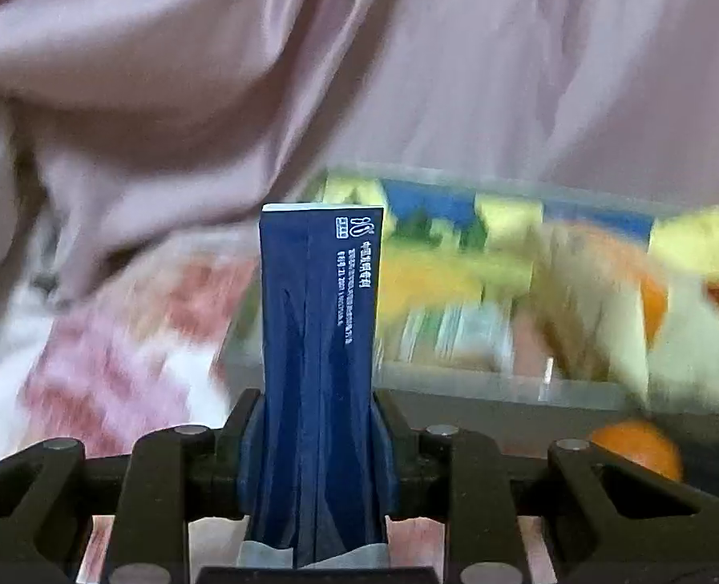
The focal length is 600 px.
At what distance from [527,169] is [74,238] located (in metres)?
0.39

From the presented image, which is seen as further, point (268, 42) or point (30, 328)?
point (268, 42)

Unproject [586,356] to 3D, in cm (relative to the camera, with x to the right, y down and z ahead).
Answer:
(9.4, 2.7, 23.4)

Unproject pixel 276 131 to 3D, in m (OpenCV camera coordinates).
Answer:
(-0.065, -0.127, 0.460)

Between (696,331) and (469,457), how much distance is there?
166 millimetres

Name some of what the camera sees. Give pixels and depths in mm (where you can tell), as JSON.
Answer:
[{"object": "grey tray", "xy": [469, 389], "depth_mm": 224}, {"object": "dark blue snack packet", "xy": [318, 335]}]

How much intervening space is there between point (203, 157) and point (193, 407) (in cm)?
22.5

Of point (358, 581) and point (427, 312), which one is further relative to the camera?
point (427, 312)

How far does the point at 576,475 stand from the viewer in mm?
83

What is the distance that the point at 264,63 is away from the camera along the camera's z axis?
39.2 cm

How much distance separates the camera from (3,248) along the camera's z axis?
0.34m

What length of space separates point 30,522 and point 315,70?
420 millimetres

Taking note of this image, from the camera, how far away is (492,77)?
51.6cm

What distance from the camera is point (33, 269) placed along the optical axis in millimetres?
376

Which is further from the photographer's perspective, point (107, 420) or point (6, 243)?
point (6, 243)

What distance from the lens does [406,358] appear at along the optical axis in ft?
0.81

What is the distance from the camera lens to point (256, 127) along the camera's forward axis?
454 mm

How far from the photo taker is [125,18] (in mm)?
299
